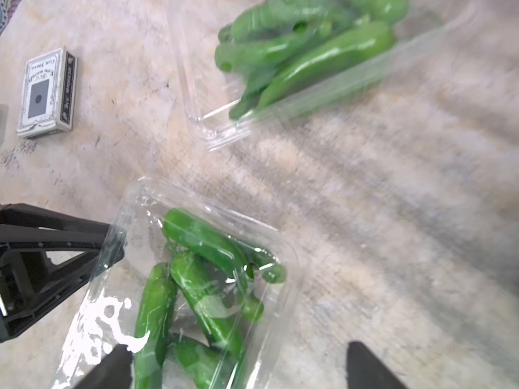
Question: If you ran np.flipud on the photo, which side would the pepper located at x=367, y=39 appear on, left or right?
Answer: right

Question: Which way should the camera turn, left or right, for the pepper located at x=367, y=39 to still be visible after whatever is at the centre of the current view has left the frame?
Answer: right

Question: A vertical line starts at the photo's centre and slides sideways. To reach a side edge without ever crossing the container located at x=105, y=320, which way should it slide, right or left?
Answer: right

